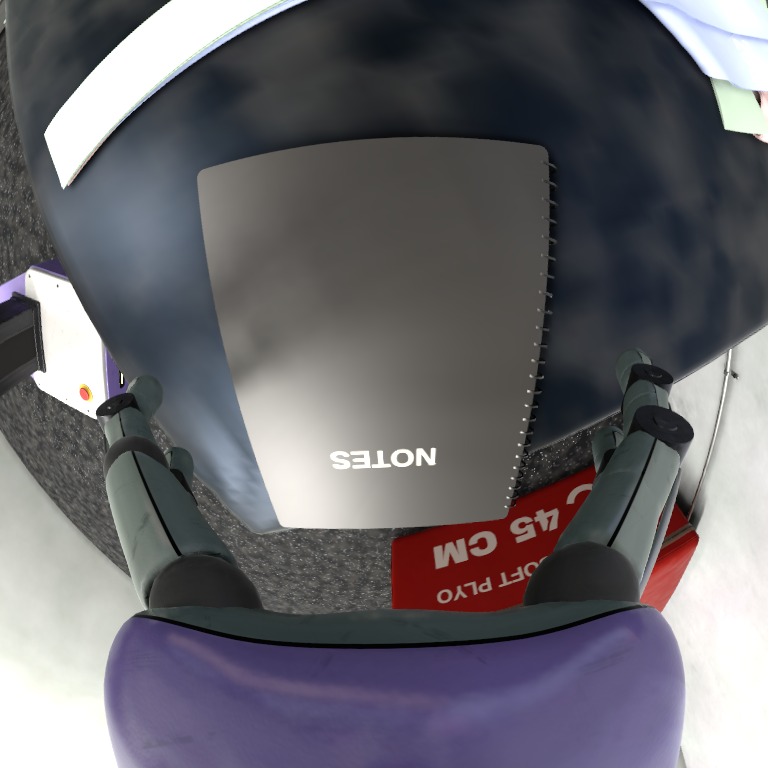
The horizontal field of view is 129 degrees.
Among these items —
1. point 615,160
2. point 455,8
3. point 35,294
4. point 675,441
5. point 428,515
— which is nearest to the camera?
point 675,441

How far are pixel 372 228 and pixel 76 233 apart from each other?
0.177 m

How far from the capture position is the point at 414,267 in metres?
0.133

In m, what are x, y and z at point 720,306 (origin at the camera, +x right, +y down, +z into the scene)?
(0.225, -0.052, 0.144)

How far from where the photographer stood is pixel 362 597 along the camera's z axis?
134.2 cm

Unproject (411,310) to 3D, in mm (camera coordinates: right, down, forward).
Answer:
(12, -31, 141)

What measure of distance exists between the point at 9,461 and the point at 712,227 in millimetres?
2429

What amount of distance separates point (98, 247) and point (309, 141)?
132 millimetres

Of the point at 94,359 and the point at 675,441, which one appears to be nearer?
the point at 675,441

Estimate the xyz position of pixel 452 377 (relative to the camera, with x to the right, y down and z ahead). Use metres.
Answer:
(0.032, -0.003, 0.155)

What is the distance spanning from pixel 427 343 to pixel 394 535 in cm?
111.3

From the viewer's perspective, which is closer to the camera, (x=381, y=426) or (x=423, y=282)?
(x=423, y=282)

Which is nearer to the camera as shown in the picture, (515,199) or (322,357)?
(515,199)

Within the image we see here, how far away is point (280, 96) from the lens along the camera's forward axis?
10.7 centimetres

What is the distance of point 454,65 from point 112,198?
181 millimetres

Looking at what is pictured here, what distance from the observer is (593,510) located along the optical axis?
48 mm

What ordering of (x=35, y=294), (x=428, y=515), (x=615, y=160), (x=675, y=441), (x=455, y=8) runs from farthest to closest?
(x=35, y=294), (x=428, y=515), (x=615, y=160), (x=455, y=8), (x=675, y=441)

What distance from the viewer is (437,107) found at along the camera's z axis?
111mm

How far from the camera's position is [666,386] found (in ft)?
0.267

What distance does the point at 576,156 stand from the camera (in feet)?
0.381

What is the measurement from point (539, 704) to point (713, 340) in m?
0.261

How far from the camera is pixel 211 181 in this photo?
0.114 metres

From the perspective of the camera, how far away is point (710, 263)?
0.132 meters
